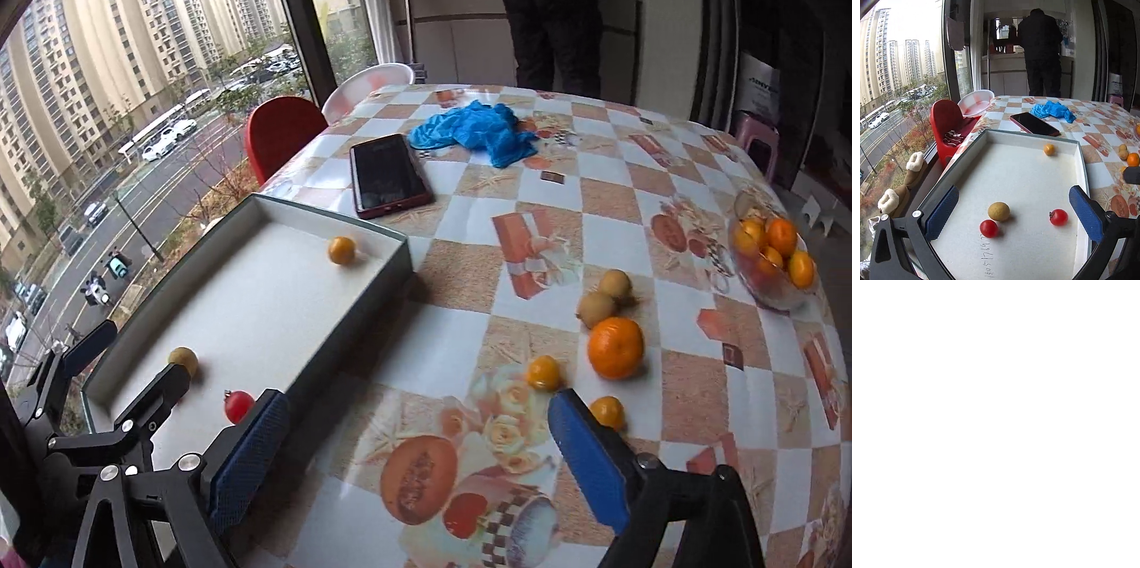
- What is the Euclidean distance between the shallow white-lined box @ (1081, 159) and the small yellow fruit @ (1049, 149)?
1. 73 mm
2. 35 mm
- 1.
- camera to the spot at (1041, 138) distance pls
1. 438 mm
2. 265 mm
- 2.
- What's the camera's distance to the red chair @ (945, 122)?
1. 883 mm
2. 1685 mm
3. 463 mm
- 1.
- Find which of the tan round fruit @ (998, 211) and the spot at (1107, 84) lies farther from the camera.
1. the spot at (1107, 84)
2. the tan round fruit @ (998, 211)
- 1.
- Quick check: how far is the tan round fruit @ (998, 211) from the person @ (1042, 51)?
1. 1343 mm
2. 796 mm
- 1.
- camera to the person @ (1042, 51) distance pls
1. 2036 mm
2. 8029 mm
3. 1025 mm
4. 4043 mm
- 3.
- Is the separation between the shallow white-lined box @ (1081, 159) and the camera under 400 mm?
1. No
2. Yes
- 2.
